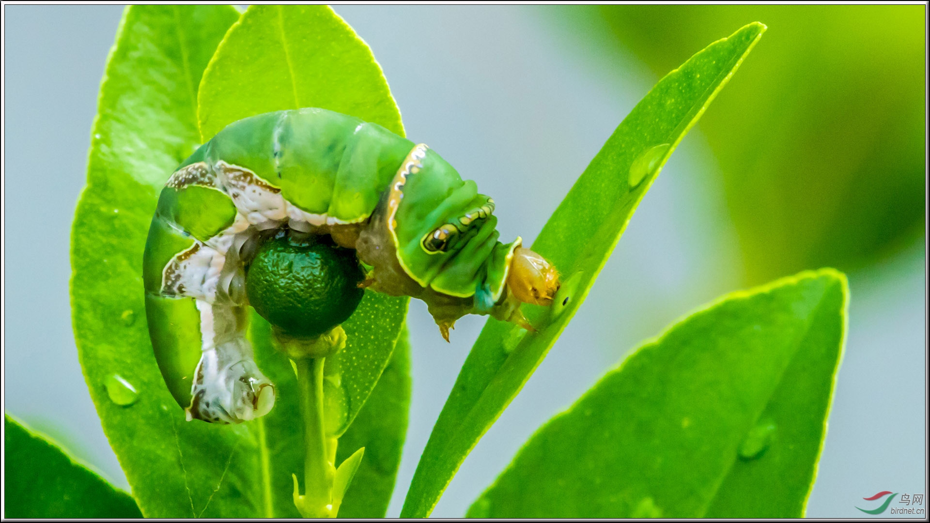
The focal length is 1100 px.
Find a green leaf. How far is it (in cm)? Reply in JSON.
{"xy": [116, 288], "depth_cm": 8.6}
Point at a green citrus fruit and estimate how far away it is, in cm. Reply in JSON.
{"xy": [304, 285], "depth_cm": 7.3}
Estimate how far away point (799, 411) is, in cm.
7.9
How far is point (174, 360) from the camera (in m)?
0.082
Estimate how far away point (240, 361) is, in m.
0.084
